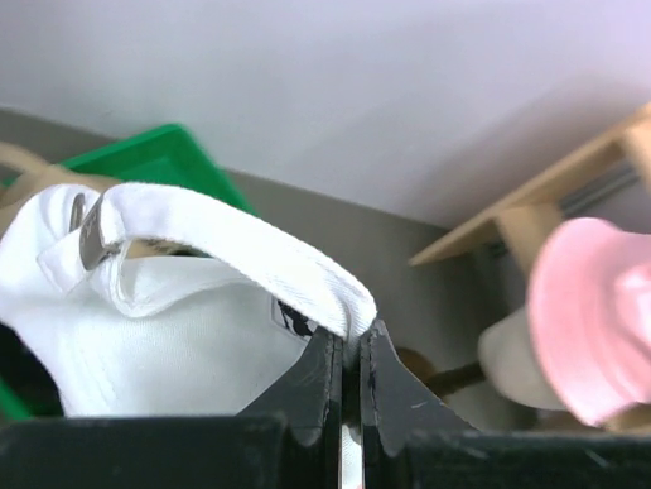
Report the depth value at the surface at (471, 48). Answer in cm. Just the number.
64.2
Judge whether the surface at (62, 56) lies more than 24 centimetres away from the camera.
yes
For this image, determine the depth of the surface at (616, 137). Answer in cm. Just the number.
63.7
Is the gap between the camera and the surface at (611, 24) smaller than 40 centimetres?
no
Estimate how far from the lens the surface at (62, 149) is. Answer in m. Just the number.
0.655
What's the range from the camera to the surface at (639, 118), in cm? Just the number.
62.0
